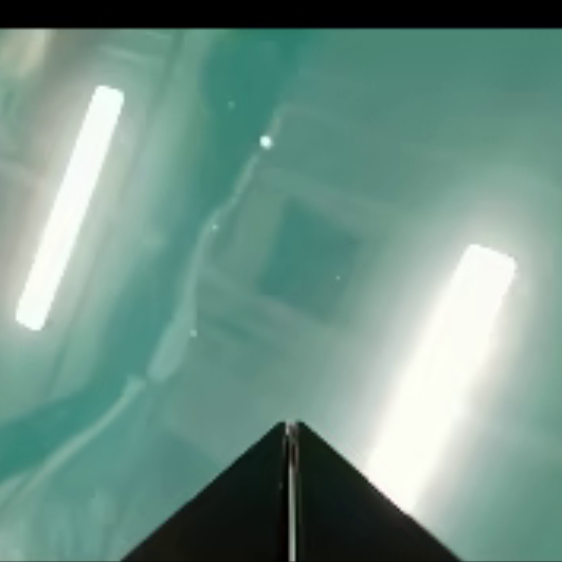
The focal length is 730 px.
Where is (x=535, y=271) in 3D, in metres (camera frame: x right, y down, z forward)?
(0.130, -0.005, 0.381)

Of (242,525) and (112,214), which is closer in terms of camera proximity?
(242,525)

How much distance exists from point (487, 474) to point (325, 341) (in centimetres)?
12.0

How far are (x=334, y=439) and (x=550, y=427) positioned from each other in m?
0.12

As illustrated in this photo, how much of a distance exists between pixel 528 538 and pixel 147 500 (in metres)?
0.25

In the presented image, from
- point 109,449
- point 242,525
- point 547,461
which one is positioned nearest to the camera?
point 242,525

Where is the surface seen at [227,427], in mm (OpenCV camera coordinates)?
(-35, 95, 465)

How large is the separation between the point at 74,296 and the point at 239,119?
0.19m

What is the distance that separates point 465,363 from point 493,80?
0.498 ft

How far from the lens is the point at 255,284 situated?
0.47m

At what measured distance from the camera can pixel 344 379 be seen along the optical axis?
0.43 meters

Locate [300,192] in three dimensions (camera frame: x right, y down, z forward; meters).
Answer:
(0.012, -0.055, 0.459)

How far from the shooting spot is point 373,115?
438 millimetres

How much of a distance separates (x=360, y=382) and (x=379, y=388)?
1.2 centimetres

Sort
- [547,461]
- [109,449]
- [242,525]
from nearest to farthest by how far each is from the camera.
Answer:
[242,525]
[547,461]
[109,449]

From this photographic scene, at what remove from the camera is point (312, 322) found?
0.44 meters

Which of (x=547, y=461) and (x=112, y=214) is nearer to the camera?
(x=547, y=461)

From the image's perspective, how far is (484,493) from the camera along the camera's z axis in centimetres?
37.6

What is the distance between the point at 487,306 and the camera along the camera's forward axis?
390 millimetres

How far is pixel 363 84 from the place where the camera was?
17.48 inches

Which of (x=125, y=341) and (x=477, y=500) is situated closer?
(x=477, y=500)

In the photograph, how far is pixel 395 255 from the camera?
420mm

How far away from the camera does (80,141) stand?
0.57 meters
